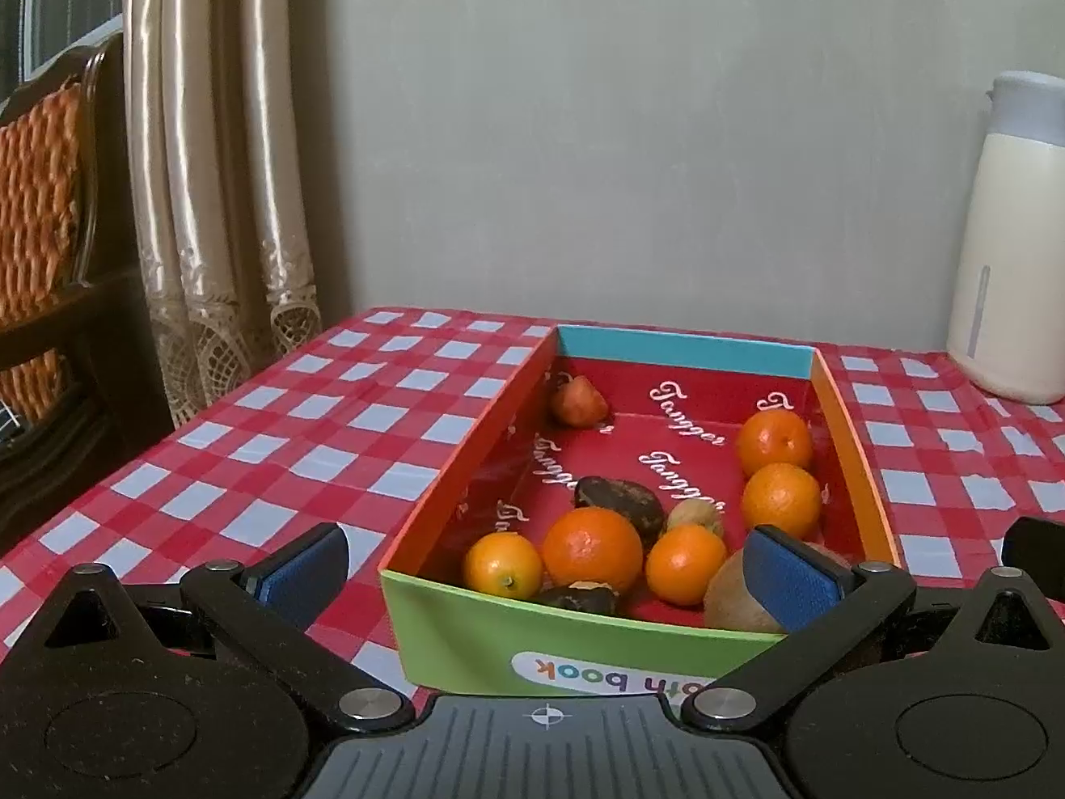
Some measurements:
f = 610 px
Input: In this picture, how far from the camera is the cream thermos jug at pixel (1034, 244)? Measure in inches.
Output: Depth: 13.2 in.
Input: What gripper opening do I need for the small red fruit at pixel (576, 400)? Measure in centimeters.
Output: I'd say 3.0 cm.
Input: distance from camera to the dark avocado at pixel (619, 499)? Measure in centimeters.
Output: The depth is 25.8 cm.
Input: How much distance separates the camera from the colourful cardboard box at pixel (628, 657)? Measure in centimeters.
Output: The camera is 16.0 cm from the colourful cardboard box at pixel (628, 657).
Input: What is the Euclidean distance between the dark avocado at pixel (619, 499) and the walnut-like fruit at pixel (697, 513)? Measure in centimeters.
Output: Close to 3.5 cm.
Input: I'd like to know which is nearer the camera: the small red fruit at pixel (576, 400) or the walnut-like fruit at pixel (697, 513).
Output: It's the walnut-like fruit.
